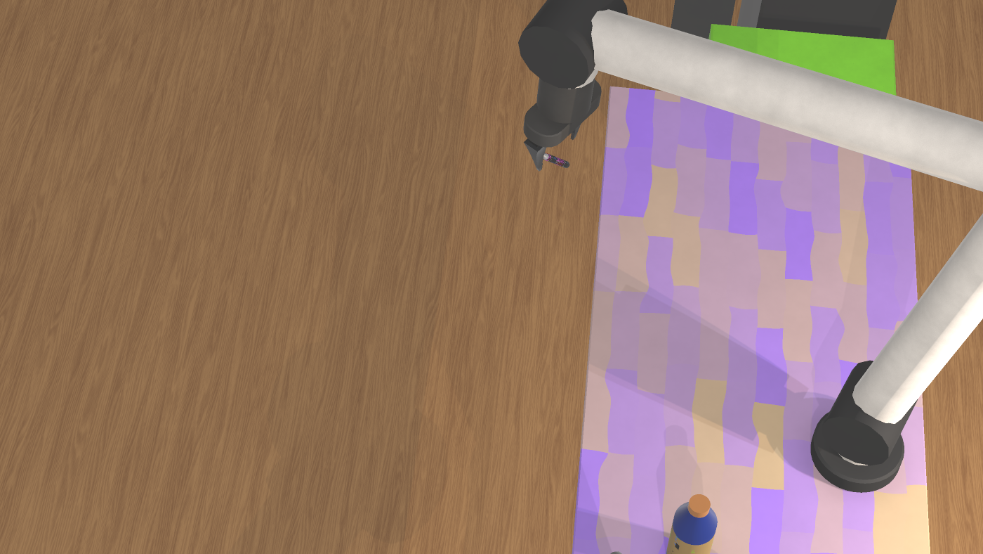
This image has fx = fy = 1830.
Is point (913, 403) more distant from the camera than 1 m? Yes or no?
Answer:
yes
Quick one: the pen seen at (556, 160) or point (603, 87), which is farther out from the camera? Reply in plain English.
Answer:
I think point (603, 87).
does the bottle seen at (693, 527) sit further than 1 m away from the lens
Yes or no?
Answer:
yes
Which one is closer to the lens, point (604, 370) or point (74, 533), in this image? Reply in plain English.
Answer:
Point (604, 370) is nearer the lens.
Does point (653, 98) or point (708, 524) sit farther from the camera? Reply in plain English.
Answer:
It would be point (653, 98).
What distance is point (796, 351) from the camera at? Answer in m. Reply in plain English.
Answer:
About 2.88 m from the camera.
